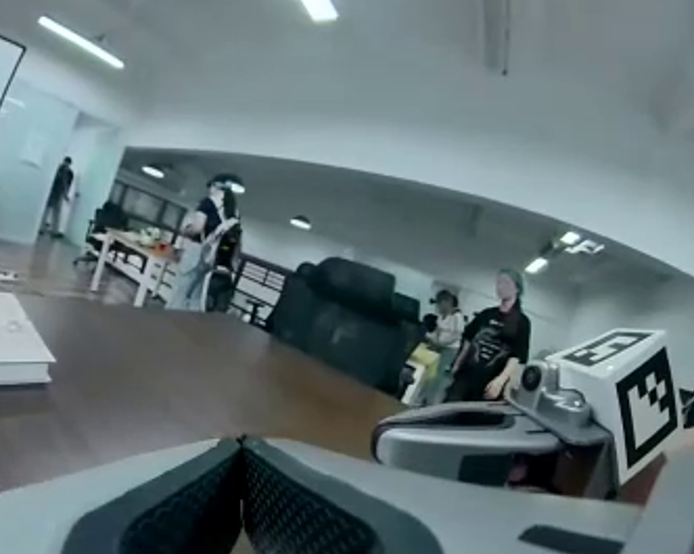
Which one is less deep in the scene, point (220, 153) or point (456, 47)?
point (456, 47)
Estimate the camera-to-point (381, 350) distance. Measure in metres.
1.17
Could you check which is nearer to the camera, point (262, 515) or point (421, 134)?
point (262, 515)
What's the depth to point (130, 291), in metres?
3.21
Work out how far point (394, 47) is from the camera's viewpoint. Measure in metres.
3.01
